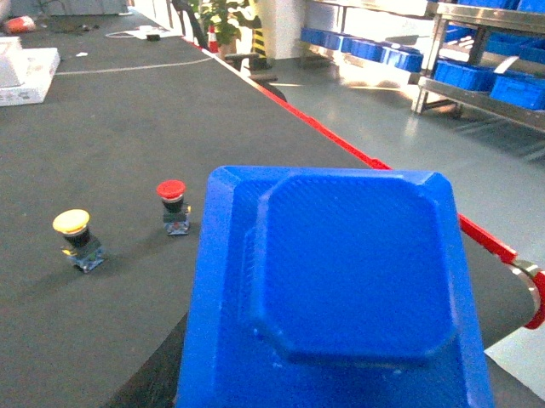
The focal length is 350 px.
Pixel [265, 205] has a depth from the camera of 6.4cm.
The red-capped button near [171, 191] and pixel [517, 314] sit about 48.9cm from each other.
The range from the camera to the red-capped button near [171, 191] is 47.5cm.
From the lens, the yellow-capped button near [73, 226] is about 41.1cm away.
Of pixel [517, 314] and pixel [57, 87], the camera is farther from pixel [57, 87].
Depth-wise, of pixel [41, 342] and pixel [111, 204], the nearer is pixel [41, 342].
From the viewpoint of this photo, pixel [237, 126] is 88.1cm away.
